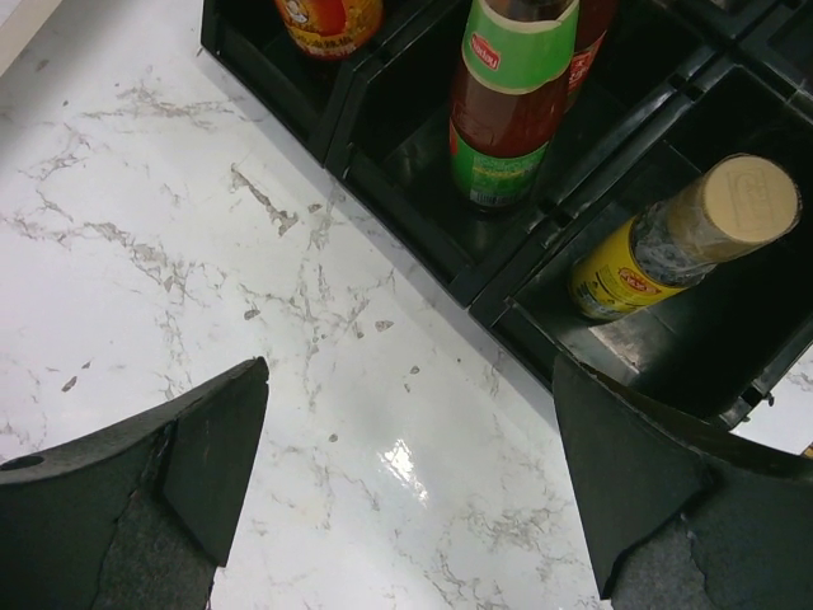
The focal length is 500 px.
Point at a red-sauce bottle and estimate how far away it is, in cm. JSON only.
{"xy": [510, 88], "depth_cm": 18.6}
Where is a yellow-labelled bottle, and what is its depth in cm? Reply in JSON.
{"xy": [734, 210], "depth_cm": 14.9}
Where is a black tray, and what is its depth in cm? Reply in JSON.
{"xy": [413, 181], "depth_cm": 31.9}
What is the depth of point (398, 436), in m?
0.298
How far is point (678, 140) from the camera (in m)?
0.301
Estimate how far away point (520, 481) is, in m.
0.289
